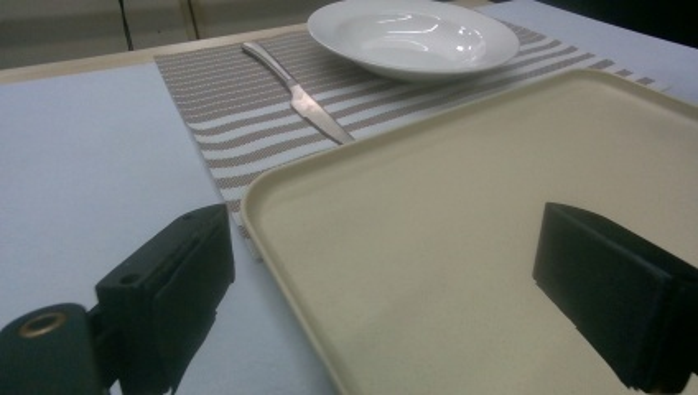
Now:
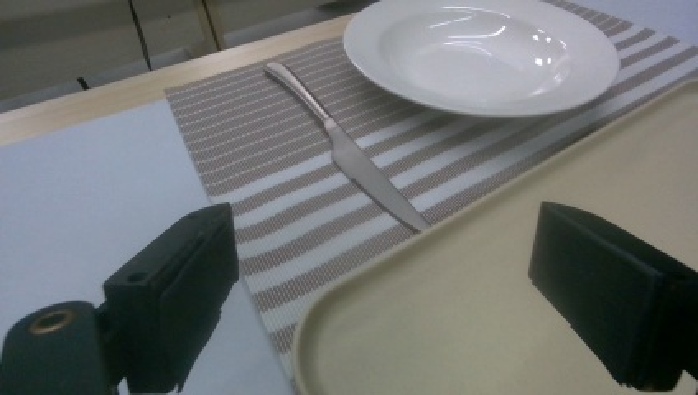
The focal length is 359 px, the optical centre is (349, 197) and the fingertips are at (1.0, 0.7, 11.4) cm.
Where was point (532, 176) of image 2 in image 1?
[449, 114]
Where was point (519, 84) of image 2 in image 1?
[445, 62]
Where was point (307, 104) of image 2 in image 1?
[275, 71]
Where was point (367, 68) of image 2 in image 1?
[323, 40]
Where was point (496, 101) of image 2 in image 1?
[427, 67]
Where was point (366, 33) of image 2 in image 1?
[327, 20]
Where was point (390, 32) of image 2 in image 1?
[348, 24]
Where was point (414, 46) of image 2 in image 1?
[366, 36]
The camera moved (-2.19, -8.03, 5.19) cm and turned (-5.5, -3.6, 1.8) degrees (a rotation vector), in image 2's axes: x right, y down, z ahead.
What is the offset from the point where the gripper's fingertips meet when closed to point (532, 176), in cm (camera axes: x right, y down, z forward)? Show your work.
Match in image 1: (449, 114)
Lens distortion: small
Without the rotation = (449, 114) rotated by (5.5, 3.6, -1.8) degrees = (474, 71)
Shift in y = 71 - 176 = -105 px
Pixels from centre = 71 - 197 = -126 px
Depth = (focal length * move down - pixels from centre * move ahead) / shift = (359 * (-8.03) - (-126) * 5.19) / (-105) = (-2882.77 - (-653.94)) / (-105) = -2228.83 / (-105) = 21.2 cm
Right of the camera = (x - centre x) * depth / focal length = (532 - 349) * 21.2 / 359 = 10.8 cm
Down from the camera = (y - centre y) * depth / focal length = (176 - 197) * 21.2 / 359 = -1.2 cm
Offset = (right, down, depth) - fingertips = (10.8, -1.2, 21.2) - (1.0, 0.7, 11.4) = (9.8, -1.9, 9.8) cm
Between the fingers? no
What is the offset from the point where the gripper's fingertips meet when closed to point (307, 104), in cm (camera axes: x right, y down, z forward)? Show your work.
Match in image 1: (275, 71)
Lens distortion: small
Without the rotation = (275, 71) rotated by (5.5, 3.6, -1.8) degrees = (291, 35)
Shift in y = 35 - 104 = -69 px
Pixels from centre = 35 - 197 = -162 px
Depth = (focal length * move down - pixels from centre * move ahead) / shift = (359 * (-8.03) - (-162) * 5.19) / (-69) = (-2882.77 - (-840.78)) / (-69) = -2041.99 / (-69) = 29.6 cm
Right of the camera = (x - centre x) * depth / focal length = (307 - 349) * 29.6 / 359 = -3.5 cm
Down from the camera = (y - centre y) * depth / focal length = (104 - 197) * 29.6 / 359 = -7.7 cm
Offset = (right, down, depth) - fingertips = (-3.5, -7.7, 29.6) - (1.0, 0.7, 11.4) = (-4.5, -8.4, 18.2) cm
Between the fingers? no
